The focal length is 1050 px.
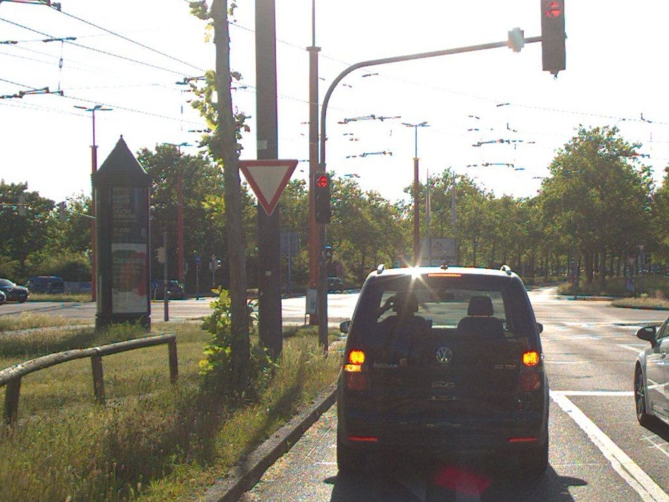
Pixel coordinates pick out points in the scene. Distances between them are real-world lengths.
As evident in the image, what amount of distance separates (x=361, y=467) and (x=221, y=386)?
3.45 m

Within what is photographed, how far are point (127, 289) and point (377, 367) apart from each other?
920 inches

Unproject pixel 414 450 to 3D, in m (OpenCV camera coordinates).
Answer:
(0.61, 1.47, 8.09)

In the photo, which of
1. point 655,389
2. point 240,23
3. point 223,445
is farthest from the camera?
point 240,23

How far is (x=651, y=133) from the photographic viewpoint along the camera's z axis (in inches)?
1314

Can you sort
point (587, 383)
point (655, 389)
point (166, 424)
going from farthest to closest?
point (587, 383)
point (655, 389)
point (166, 424)

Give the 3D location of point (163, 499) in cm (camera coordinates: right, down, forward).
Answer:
(-106, 149, 671)

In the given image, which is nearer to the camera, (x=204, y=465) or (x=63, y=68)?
(x=204, y=465)

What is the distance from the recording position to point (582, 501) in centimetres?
729

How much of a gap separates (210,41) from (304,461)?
18.6 ft

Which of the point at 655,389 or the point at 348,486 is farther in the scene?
the point at 655,389

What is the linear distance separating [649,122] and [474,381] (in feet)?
90.7

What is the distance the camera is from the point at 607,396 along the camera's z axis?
13862 millimetres

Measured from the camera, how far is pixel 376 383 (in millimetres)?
8000

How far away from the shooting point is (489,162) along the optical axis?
1440 inches

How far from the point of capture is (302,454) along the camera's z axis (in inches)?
374

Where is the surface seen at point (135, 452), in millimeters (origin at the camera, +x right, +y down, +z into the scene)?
(-1374, 1331, 7461)

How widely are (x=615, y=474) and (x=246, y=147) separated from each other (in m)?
6.40

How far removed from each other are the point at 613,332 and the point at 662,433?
2290cm

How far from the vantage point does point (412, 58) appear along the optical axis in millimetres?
17763

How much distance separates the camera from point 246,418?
1037 cm

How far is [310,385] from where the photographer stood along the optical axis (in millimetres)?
13388
